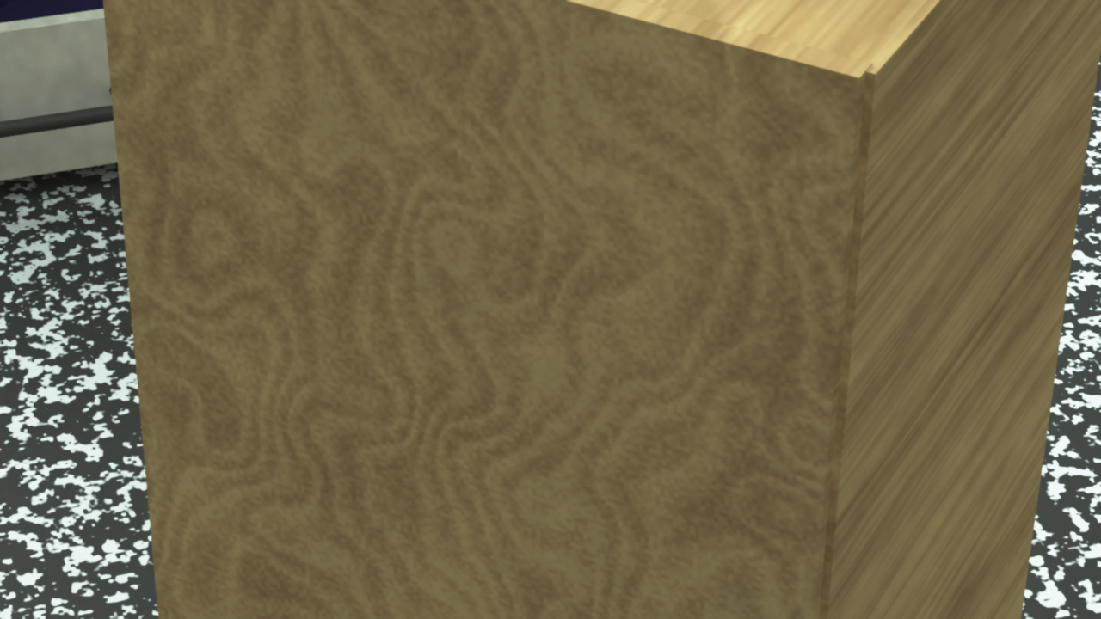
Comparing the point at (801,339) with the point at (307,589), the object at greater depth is the point at (307,589).
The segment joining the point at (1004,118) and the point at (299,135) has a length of 28 centimeters.
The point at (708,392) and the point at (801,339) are 5 centimeters apart.
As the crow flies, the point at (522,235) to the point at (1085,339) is 88 centimeters.
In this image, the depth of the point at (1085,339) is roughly 187 centimeters.
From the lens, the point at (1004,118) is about 113 centimeters away.
